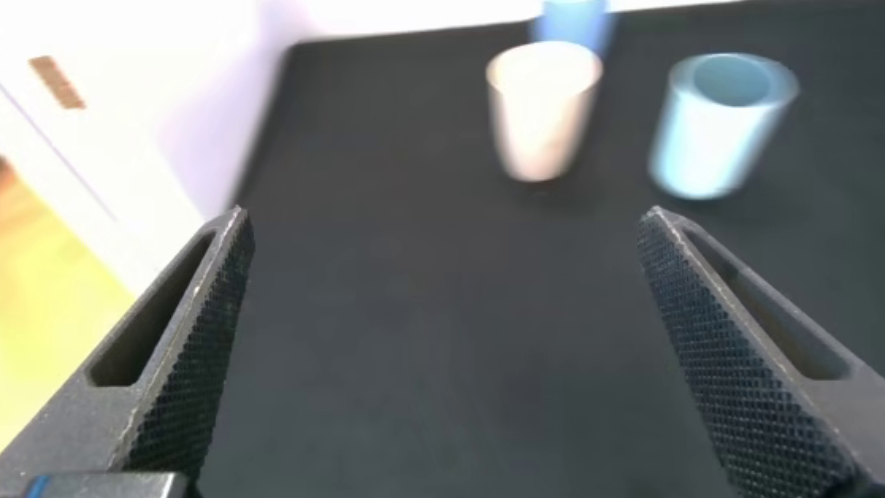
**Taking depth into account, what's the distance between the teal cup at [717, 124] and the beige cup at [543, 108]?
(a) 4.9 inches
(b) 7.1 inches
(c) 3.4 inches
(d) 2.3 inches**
(a)

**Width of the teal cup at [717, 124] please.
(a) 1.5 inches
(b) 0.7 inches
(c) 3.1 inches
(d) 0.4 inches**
(c)

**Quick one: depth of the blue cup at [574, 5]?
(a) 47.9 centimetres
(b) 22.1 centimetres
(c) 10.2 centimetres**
(a)

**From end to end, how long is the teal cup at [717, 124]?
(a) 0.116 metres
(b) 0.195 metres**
(a)

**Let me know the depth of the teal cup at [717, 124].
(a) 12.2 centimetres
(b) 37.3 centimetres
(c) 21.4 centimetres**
(b)

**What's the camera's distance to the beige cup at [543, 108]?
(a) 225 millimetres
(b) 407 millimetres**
(b)

